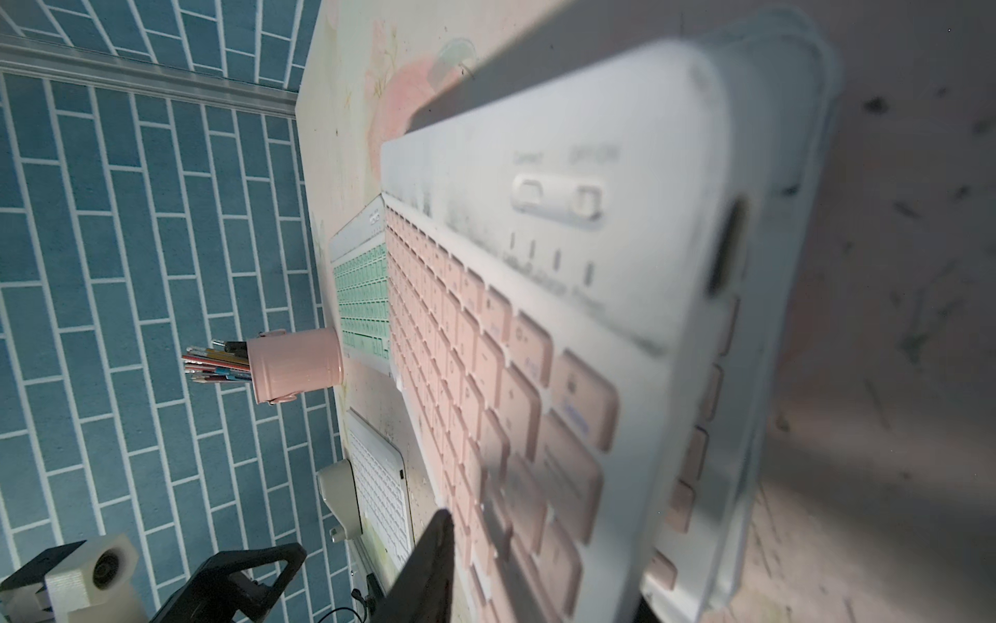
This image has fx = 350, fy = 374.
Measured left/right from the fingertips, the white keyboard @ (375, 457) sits 159mm to the left.
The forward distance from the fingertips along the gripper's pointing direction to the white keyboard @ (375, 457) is 252mm.
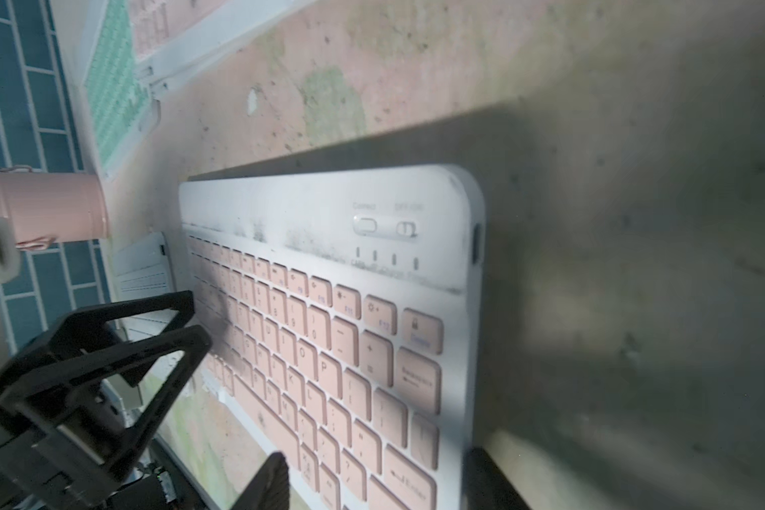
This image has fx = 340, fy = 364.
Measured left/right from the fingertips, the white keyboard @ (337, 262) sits 11mm to the left.
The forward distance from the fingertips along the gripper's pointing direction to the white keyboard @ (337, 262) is 47mm.
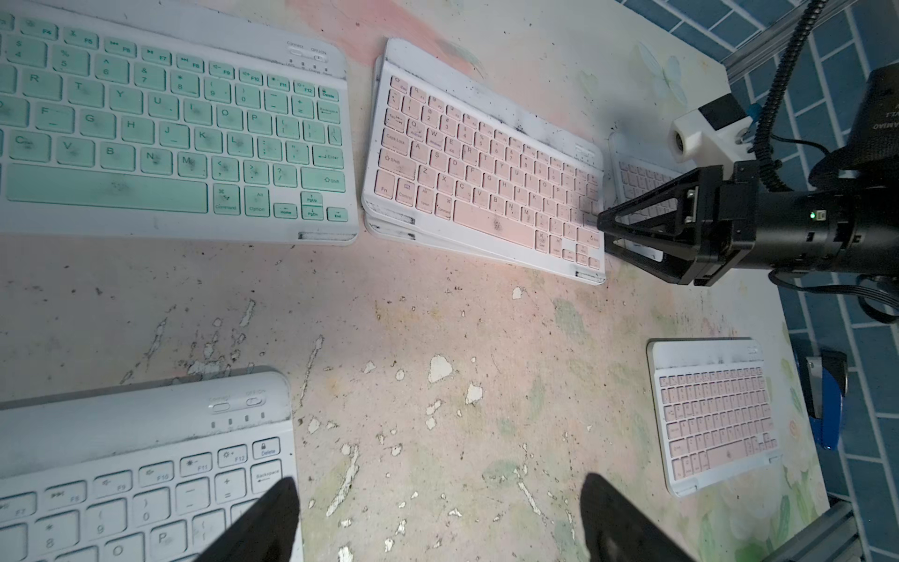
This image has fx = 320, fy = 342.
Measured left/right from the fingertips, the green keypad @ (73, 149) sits 198mm to the left.
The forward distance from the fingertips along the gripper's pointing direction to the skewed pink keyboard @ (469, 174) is 215mm.
